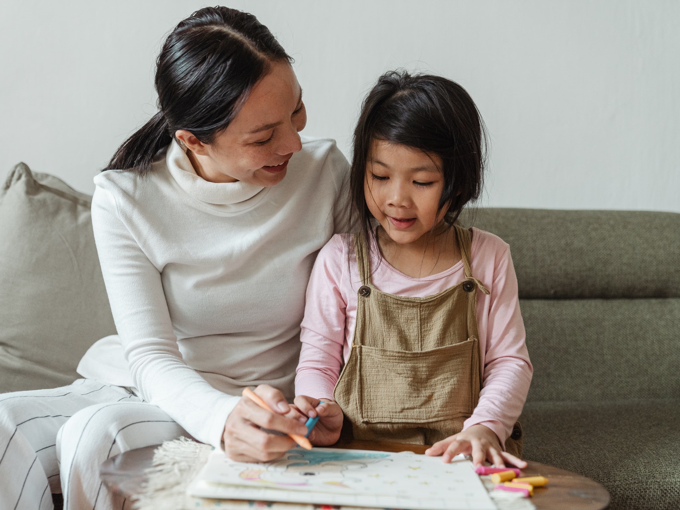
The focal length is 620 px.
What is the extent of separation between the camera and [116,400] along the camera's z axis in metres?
1.09

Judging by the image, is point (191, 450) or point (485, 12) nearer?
point (191, 450)

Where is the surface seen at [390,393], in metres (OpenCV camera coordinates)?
(0.08, 0.23, 1.01)

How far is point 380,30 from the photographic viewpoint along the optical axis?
1749 millimetres

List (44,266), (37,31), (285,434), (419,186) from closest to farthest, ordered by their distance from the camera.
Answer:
(285,434) → (419,186) → (44,266) → (37,31)

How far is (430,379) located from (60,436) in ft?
1.86

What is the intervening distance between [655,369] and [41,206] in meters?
1.59

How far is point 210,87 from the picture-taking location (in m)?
0.97

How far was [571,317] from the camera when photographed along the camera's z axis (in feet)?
5.35

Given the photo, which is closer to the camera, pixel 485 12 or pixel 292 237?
pixel 292 237

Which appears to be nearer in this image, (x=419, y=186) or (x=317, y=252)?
(x=419, y=186)

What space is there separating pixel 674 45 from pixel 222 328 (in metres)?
1.54

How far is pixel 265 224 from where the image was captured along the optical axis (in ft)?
3.71

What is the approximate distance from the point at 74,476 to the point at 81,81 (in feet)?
4.13

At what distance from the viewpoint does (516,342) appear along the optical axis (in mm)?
1054

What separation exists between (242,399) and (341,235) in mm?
423

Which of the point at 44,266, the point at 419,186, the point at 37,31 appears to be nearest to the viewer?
the point at 419,186

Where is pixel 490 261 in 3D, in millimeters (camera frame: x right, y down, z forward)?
(264, 11, 1090)

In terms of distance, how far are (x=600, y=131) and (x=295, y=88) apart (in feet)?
3.74

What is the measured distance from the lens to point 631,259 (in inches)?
65.1

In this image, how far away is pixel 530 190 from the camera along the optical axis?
1820 mm

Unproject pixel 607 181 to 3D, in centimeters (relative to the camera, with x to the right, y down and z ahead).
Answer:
(79, -22, 183)

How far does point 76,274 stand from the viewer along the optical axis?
1.44 meters
